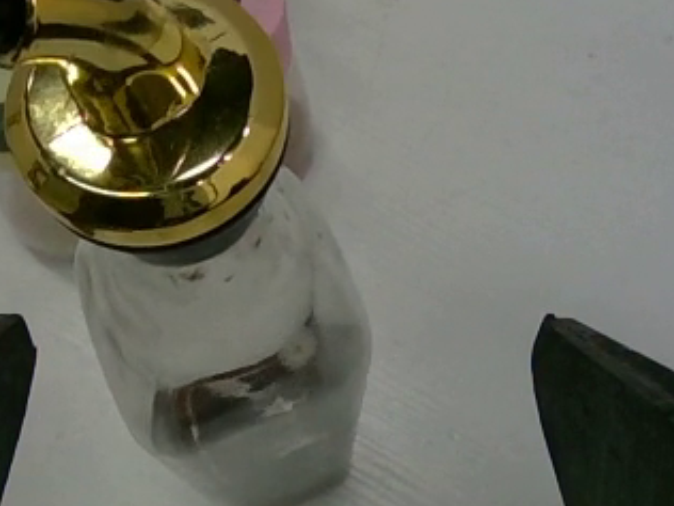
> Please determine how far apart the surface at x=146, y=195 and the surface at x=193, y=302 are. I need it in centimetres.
3.9 centimetres
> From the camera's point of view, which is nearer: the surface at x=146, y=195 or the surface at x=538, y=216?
the surface at x=146, y=195
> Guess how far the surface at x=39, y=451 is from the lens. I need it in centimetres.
33.4 centimetres
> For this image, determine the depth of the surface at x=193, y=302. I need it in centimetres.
13.4 centimetres
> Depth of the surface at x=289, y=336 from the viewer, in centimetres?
15.7 centimetres
